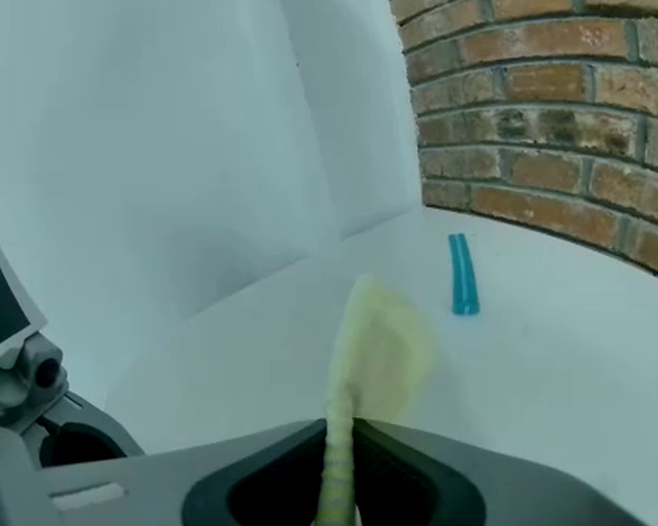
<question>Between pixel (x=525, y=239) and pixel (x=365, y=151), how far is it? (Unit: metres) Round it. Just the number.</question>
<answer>0.29</answer>
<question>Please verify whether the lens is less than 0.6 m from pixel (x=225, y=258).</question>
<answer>Yes.</answer>
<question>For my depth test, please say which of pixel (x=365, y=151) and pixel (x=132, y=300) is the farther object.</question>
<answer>pixel (x=365, y=151)</answer>
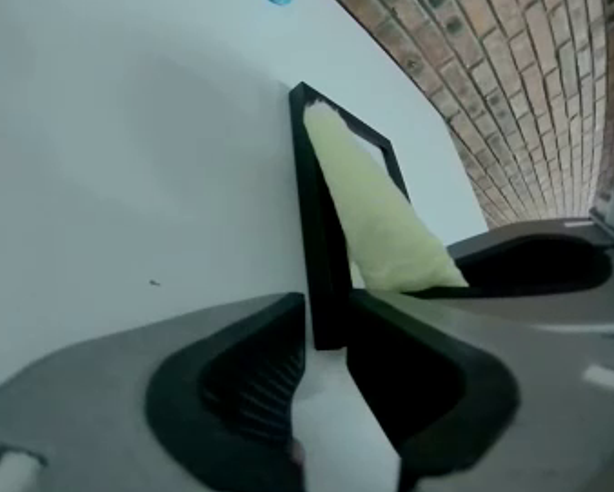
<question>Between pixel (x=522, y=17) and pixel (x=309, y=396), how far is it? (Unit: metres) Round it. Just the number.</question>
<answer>0.73</answer>
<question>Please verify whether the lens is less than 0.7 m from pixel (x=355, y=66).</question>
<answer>Yes.</answer>
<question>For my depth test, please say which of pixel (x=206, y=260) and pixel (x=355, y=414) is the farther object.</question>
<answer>pixel (x=355, y=414)</answer>
